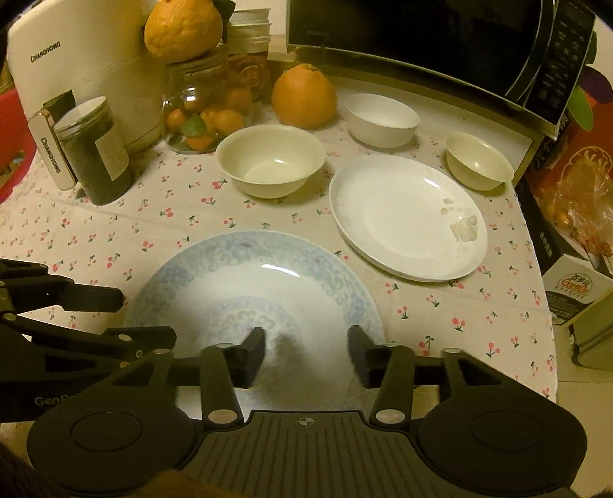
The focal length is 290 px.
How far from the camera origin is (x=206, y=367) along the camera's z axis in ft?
0.263

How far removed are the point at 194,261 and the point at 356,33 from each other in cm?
35.1

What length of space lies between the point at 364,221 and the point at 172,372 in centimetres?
24.0

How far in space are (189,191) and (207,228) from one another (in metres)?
0.064

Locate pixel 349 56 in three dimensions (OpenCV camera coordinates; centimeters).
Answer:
(7.0, -34.9, 38.2)

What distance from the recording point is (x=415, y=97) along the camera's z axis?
379mm

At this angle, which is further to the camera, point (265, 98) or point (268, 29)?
point (265, 98)

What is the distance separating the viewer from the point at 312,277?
0.224m

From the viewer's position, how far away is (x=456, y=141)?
1.157 feet

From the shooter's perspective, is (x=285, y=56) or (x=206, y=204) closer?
(x=206, y=204)

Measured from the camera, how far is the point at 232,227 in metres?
0.269

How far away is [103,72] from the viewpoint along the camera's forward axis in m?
0.213

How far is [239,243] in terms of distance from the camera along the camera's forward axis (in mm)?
223

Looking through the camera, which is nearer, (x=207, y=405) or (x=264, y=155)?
(x=207, y=405)

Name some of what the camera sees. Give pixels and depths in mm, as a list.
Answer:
- white plate [406,218]: 290 mm
- blue-patterned plate [245,276]: 225 mm
- large cream bowl [270,161]: 320 mm
- small cream bowl [479,161]: 355 mm
- microwave [441,42]: 260 mm
- white bowl [381,115]: 384 mm

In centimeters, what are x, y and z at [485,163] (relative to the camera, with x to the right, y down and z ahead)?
(26.4, -15.3, 34.9)

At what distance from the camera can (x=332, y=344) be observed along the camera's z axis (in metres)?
0.202

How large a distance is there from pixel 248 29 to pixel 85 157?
272 millimetres
